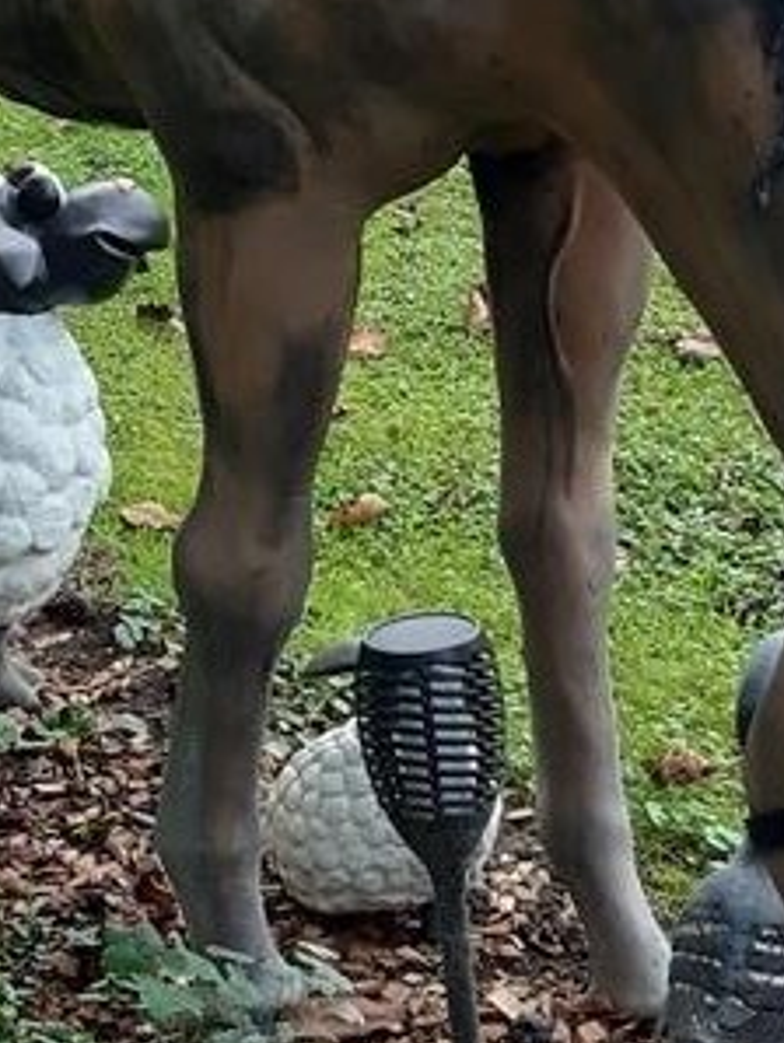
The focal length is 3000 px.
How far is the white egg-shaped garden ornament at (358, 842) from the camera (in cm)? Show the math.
Edges: (285, 760), (477, 878)
Physical span ≈ 30.8 cm
Span in the image = √((477 − 285)² + (878 − 760)²) = 225 px
Distance = focal length × physical span ÷ span in the image = 3000 × 30.8 ÷ 225 = 410.7 cm
